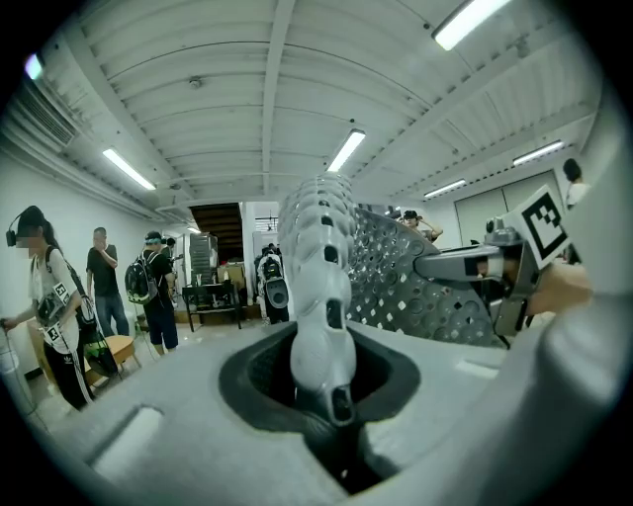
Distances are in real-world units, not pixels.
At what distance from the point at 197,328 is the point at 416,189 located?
5.97m

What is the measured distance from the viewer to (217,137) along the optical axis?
1475 mm

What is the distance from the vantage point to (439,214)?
419.2 cm

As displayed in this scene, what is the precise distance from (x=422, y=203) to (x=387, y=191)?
2.16 metres

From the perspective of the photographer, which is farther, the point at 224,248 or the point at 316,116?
the point at 224,248

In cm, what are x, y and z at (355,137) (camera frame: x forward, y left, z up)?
(150.3, -48.4, 132.5)

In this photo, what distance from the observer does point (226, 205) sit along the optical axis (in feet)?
10.90

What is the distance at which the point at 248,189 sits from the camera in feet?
9.62

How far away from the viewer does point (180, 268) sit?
3.52 m

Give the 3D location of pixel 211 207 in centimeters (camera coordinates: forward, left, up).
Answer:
(318.4, 255.0, 103.9)

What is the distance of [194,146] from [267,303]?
2732 mm

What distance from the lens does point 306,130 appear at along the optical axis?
1685mm

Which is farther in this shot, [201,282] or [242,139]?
[201,282]

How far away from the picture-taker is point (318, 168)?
8.649ft

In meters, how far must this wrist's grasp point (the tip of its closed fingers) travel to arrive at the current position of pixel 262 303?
2.77

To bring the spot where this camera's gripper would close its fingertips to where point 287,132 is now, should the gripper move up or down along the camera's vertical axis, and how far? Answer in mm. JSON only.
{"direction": "up", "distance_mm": 1606}

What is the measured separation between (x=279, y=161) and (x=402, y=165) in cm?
238.1

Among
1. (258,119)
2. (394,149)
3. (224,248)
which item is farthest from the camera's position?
(224,248)

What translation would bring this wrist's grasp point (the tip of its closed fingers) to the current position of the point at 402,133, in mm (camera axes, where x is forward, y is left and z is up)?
(1562, -1262, 1736)

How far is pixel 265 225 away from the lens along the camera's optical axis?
5.03m

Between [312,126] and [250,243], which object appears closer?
[312,126]

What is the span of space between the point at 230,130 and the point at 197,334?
3.21 meters

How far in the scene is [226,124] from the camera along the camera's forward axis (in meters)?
1.31

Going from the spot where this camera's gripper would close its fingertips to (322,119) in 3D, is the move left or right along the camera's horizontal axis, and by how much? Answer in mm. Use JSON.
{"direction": "right", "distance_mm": 92}

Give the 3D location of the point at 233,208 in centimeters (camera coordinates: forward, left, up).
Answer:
(340.4, 201.9, 102.9)

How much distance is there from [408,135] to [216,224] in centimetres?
454.4

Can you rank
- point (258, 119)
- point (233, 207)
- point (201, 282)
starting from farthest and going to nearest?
point (233, 207) → point (201, 282) → point (258, 119)
